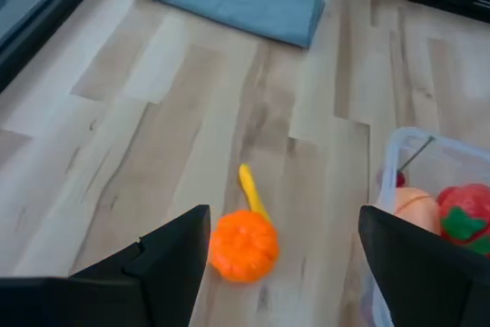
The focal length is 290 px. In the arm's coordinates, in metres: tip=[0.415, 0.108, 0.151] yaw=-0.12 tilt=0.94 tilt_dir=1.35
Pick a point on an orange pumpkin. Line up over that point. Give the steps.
Orange pumpkin: at (243, 254)
Spot straight below the gripper: (251, 285)
Offset right in the picture ~ -0.007 m
Offset up in the picture ~ 0.017 m
Picture right, in the arm's axes = (cos(yaw), sin(yaw)) = (cos(-0.12), sin(-0.12)) = (0.993, -0.120)
Picture up, in the arm's axes = (-sin(yaw), cos(yaw)) = (0.120, 0.993)
Move = offset right * picture right + offset up * picture up = -0.007 * (0.993, -0.120) + 0.017 * (0.120, 0.993) = (-0.005, 0.018) m
Goal = tip + move = (0.415, 0.108) + (-0.005, 0.018) = (0.410, 0.126) m
Length of the move = sqrt((-0.005)**2 + 0.018**2) = 0.019 m
Already lined up (within 0.02 m)? 0.019 < 0.02, so yes
